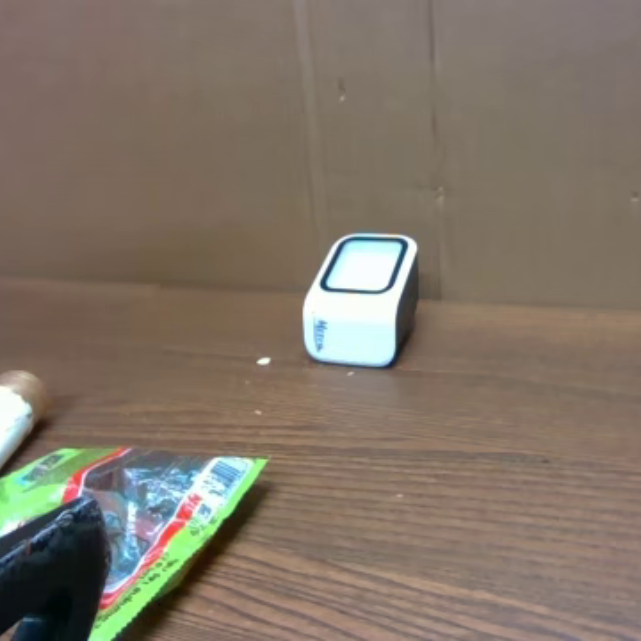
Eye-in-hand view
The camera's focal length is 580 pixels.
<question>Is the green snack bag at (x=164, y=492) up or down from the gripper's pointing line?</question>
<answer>down</answer>
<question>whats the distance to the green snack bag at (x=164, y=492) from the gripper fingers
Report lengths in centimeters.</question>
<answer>29.6</answer>
